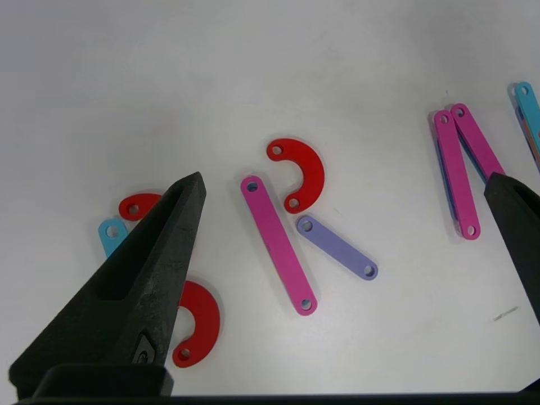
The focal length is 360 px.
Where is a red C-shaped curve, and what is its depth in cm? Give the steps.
Pixel: (194, 347)
Endpoints: (192, 365), (203, 287)
Size in pixels = √((203 − 192)² + (365 − 287)²) = 79 px
Actual size ≈ 6.3 cm
Depth = focal length × actual size / size in pixels = 360 × 6.3 / 79 = 28.7 cm
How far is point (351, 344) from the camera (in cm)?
32.8
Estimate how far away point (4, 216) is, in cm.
28.6
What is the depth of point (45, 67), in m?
0.304
